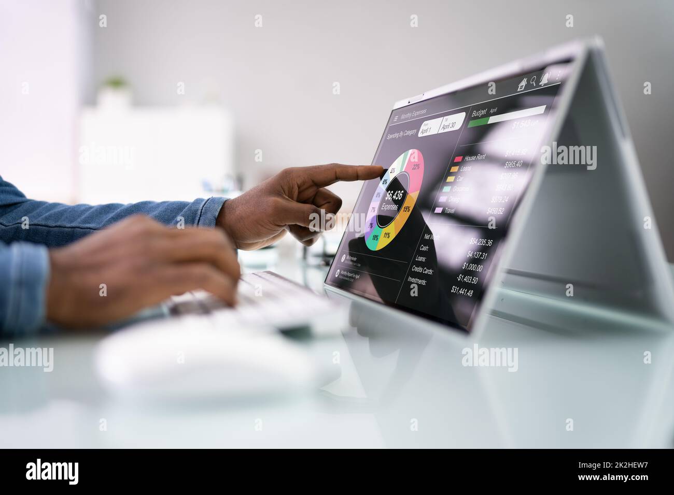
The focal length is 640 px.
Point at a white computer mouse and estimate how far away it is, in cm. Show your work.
Location: (204, 361)
Opposite edges: (94, 357), (319, 367)
Apparent span = sqrt((319 - 94)^2 + (367 - 357)^2) = 225 px
Real span: about 10.5 cm
Depth = focal length * real span / apparent span = 640 * 10.5 / 225 = 29.9 cm
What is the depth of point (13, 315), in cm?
34.9
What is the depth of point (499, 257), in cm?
39.3
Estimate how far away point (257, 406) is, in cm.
30.4
